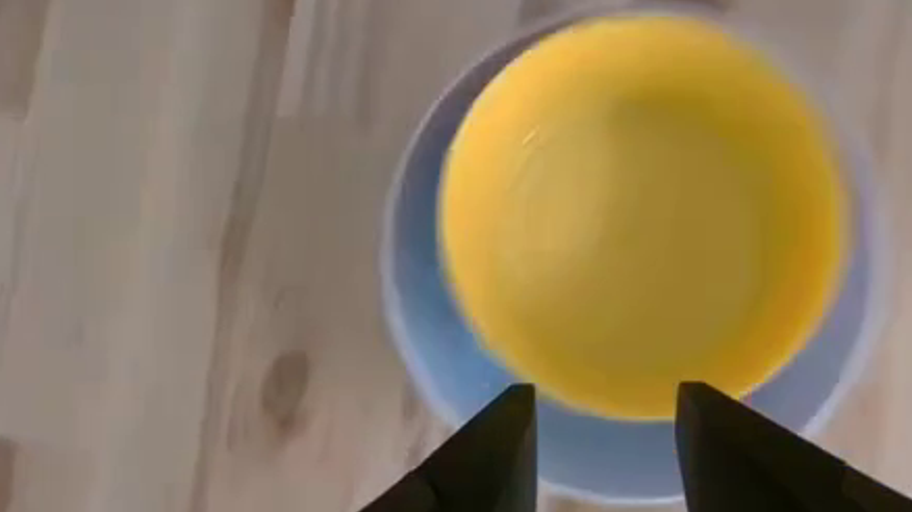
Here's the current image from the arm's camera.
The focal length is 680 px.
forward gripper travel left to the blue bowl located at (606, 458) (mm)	87
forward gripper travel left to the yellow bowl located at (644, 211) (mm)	131
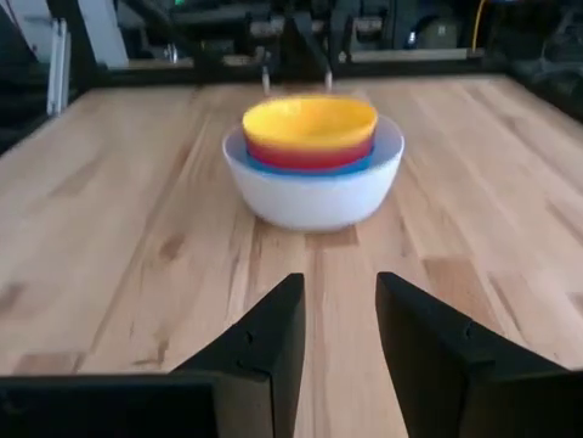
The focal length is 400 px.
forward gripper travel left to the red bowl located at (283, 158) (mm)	212
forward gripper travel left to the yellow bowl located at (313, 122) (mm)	306
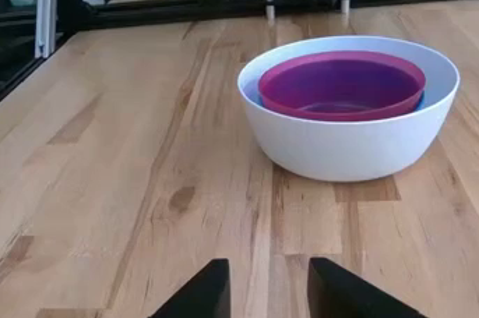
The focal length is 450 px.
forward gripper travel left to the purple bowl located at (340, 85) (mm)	297
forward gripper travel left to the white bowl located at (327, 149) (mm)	195
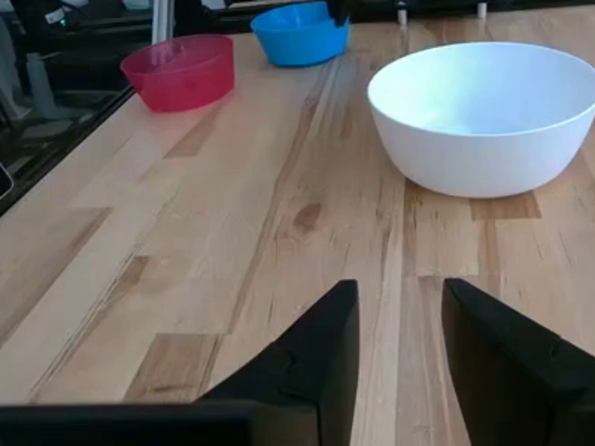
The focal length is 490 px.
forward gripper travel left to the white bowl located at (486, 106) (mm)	310
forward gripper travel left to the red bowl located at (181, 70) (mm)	403
